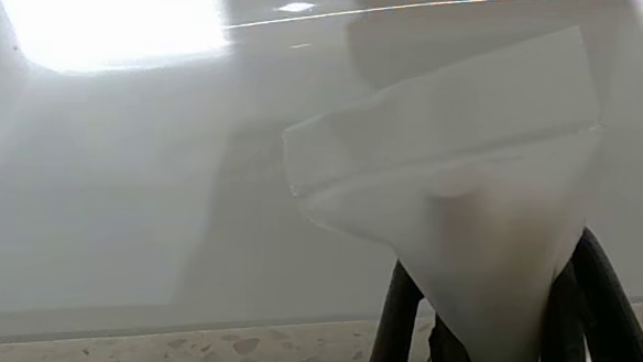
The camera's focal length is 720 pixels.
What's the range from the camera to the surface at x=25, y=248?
17.5 centimetres from the camera.
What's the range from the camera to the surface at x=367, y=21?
21.7 centimetres from the camera.
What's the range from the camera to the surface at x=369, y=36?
21.4 centimetres from the camera.
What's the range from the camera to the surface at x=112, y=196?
18.4 centimetres from the camera.
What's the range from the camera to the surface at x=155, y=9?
22.2 centimetres from the camera.
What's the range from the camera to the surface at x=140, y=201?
18.2 centimetres from the camera.
